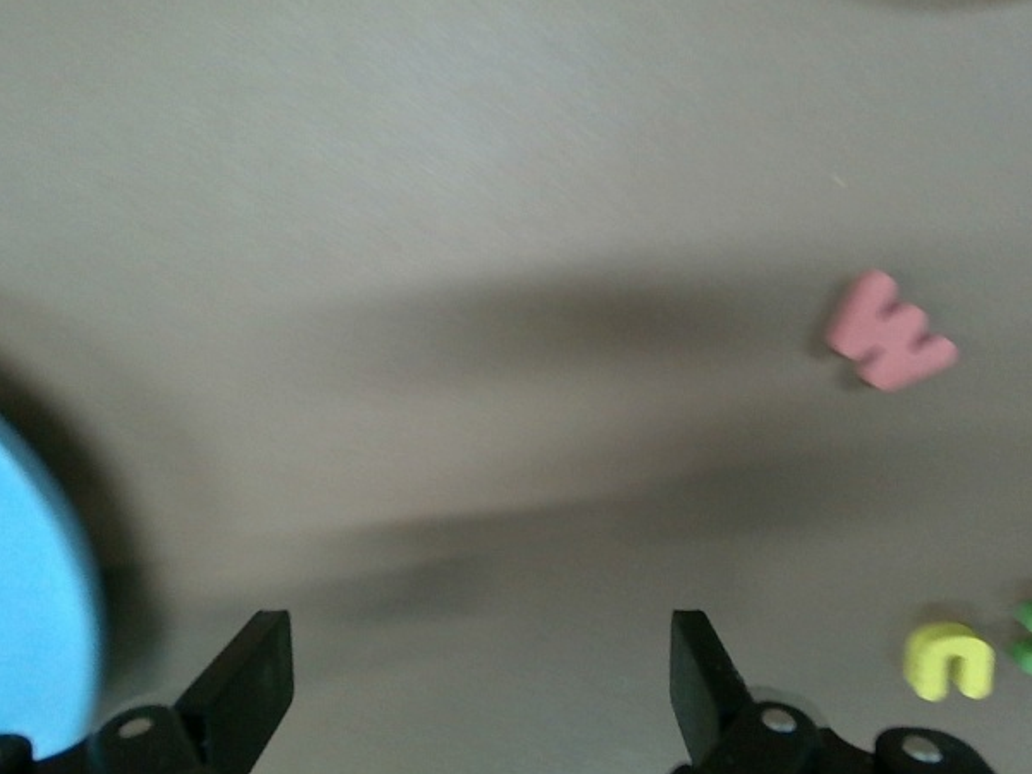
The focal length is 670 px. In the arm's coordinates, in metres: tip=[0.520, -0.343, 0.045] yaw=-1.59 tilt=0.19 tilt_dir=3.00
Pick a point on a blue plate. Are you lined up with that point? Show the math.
Blue plate: at (35, 608)
Spot straight below the gripper: (495, 524)
Gap right in the image ≈ -0.150 m
Gap up in the image ≈ -0.024 m
Image right, in the arm's axes = (cos(yaw), sin(yaw)) = (cos(-1.59), sin(-1.59)) = (-0.019, -1.000)
Image up, in the arm's axes = (-sin(yaw), cos(yaw)) = (1.000, -0.019)
Move = gap right × image right + gap up × image up = -0.150 × (-0.019, -1.000) + (-0.024) × (1.000, -0.019) = (-0.021, 0.150) m
New position = tip + move = (0.520, -0.343) + (-0.021, 0.150) = (0.499, -0.193) m
Distance to move = √((-0.021)² + 0.150²) = 0.151 m
Lined up (within 0.02 m)? 0.151 ≥ 0.02, so no
